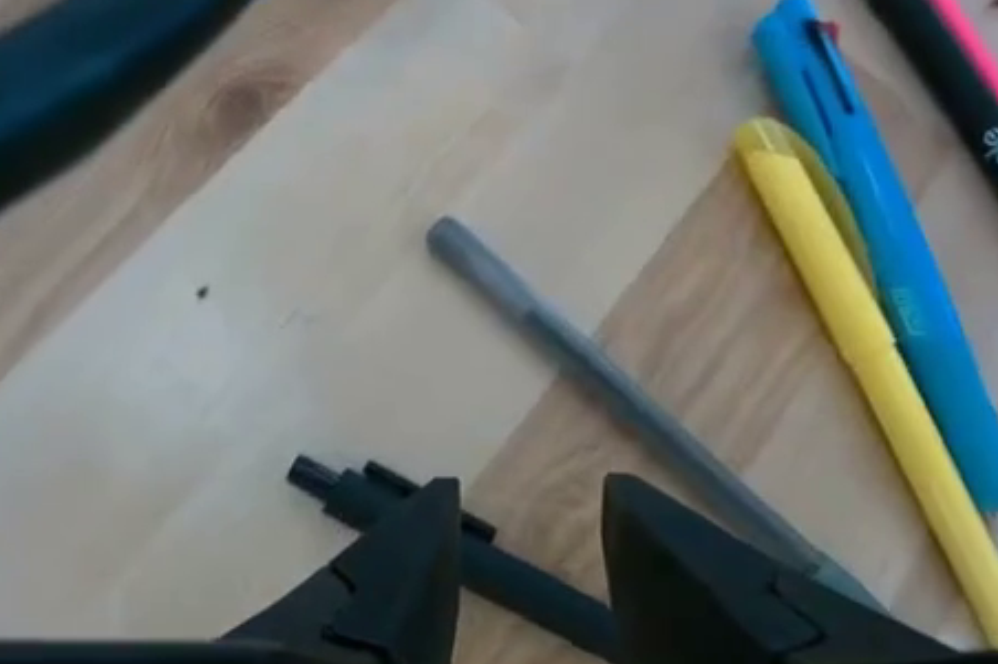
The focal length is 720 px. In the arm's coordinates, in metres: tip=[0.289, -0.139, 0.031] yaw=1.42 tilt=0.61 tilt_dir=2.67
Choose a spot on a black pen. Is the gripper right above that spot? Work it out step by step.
Black pen: pixel (489, 561)
Spot straight below the gripper: (479, 522)
Gap right in the image ≈ 0.001 m
Gap up in the image ≈ -0.008 m
Image right, in the arm's axes = (cos(yaw), sin(yaw)) = (cos(1.42), sin(1.42)) = (0.150, 0.989)
Image up, in the arm's axes = (-sin(yaw), cos(yaw)) = (-0.989, 0.150)
Move = gap right × image right + gap up × image up = 0.001 × (0.150, 0.989) + (-0.008) × (-0.989, 0.150) = (0.008, 0.000) m
Goal = tip + move = (0.289, -0.139) + (0.008, 0.000) = (0.297, -0.139) m
Distance to move = √(0.008² + 0.000²) = 0.008 m
Lined up (within 0.02 m)? 0.008 < 0.02, so yes
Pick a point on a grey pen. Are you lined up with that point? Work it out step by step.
Grey pen: pixel (625, 411)
Spot straight below the gripper: (479, 522)
Gap right in the image ≈ 0.033 m
Gap up in the image ≈ 0.024 m
Image right, in the arm's axes = (cos(yaw), sin(yaw)) = (cos(1.42), sin(1.42)) = (0.150, 0.989)
Image up, in the arm's axes = (-sin(yaw), cos(yaw)) = (-0.989, 0.150)
Move = gap right × image right + gap up × image up = 0.033 × (0.150, 0.989) + 0.024 × (-0.989, 0.150) = (-0.019, 0.036) m
Goal = tip + move = (0.289, -0.139) + (-0.019, 0.036) = (0.270, -0.103) m
Distance to move = √((-0.019)² + 0.036²) = 0.041 m
Lined up (within 0.02 m)? 0.041 ≥ 0.02, so no
